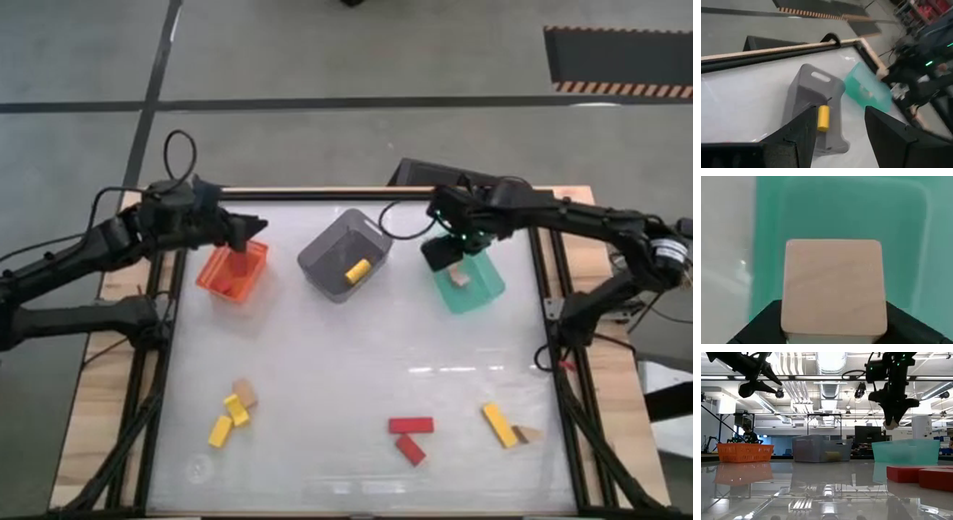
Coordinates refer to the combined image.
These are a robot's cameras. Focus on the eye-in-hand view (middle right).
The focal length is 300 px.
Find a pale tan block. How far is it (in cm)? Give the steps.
Pixel: (834, 290)
Edges: (782, 294), (885, 294)
Span in the image = 885 - 782 = 103 px
Actual span ≈ 3.1 cm
Depth = focal length * actual span / span in the image = 300 * 3.1 / 103 = 9.0 cm
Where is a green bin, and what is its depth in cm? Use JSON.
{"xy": [946, 240], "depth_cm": 22.6}
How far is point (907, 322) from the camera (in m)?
0.085
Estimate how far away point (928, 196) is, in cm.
22.1
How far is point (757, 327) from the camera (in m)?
0.081
